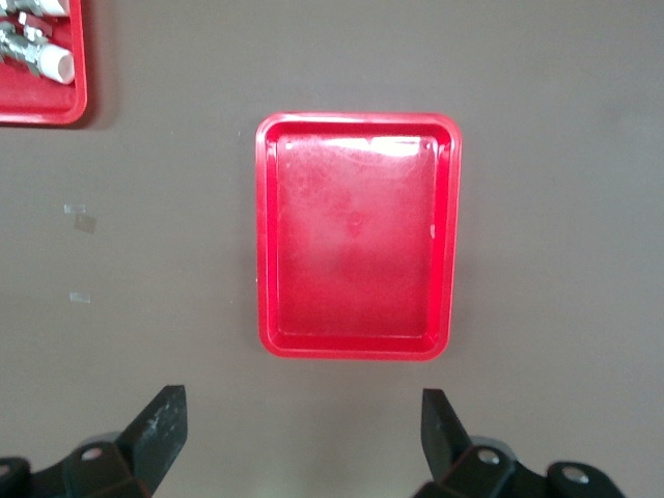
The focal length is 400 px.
Q1. vertical distance from gripper axis to the tray at (358, 237) (tool frame) (cm)? Count down as positive.
A1. -3.2

Q2. How far to go forward till I'm level with the tray at (358, 237) (cm)?
A2. 40.3

Q3. sideways offset the tray at (358, 237) vs gripper
[cm] Positive means right.
A3. 4.8

